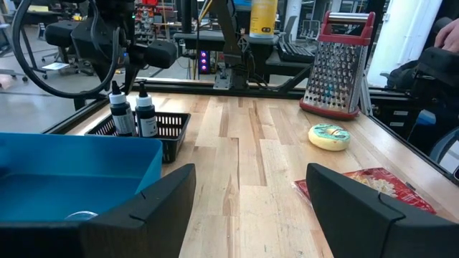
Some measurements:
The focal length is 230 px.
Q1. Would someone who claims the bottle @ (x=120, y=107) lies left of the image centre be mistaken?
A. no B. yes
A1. A

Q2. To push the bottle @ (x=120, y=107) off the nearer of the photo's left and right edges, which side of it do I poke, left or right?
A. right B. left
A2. A

